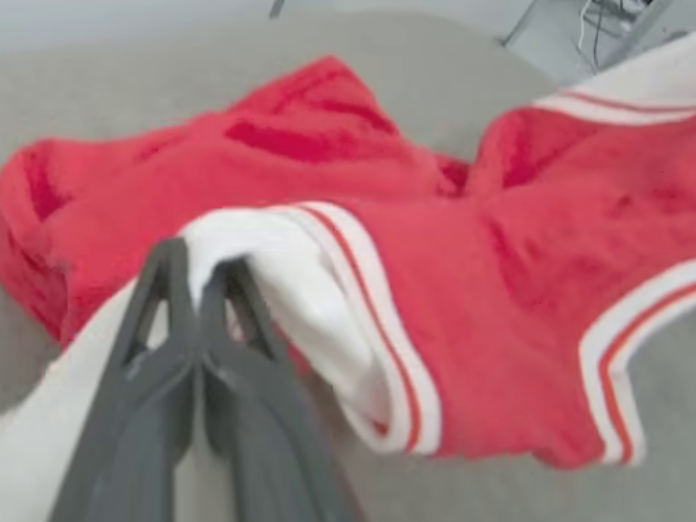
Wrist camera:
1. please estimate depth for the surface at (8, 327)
~0.229 m
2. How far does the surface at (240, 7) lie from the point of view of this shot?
~0.602 m
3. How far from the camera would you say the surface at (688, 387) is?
~0.391 m
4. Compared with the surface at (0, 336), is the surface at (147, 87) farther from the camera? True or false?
True
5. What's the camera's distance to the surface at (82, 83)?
~0.339 m
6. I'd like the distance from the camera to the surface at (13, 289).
~0.237 m
